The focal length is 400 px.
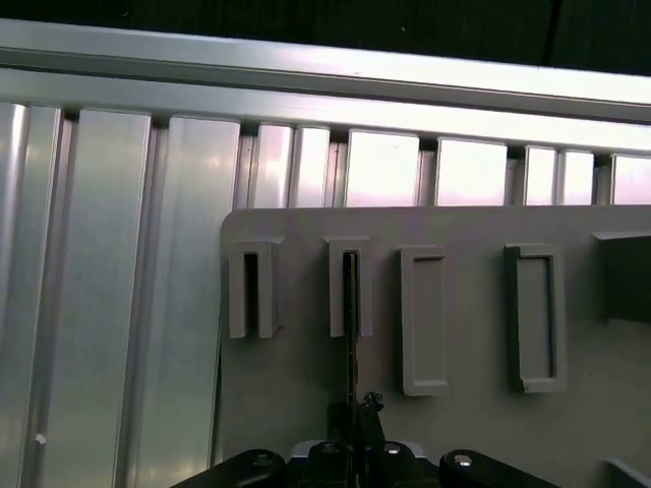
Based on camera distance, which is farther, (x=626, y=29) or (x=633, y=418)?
(x=626, y=29)

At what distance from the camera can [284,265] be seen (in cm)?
16.7

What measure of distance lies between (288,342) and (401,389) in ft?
0.167

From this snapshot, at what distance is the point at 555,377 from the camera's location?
156 mm

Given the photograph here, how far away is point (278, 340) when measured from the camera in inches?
6.58

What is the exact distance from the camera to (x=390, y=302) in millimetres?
168

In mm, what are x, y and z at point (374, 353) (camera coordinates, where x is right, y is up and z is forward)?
(21, -43, 167)

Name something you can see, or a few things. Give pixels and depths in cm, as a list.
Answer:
- tray [296,386]: 16.7 cm
- ribbed metal table [121,306]: 17.2 cm

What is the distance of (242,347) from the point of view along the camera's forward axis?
168 millimetres

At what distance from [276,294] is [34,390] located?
114mm

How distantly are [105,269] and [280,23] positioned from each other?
0.984 metres

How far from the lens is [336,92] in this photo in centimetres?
17.7

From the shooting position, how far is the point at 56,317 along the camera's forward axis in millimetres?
171

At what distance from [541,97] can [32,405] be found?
0.260 m

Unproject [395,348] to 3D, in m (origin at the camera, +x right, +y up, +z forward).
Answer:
(0.029, -0.041, 0.167)

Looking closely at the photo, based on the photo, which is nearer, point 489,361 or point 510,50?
point 489,361

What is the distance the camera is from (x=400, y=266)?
0.163 meters

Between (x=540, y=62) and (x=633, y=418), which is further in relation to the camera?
(x=540, y=62)
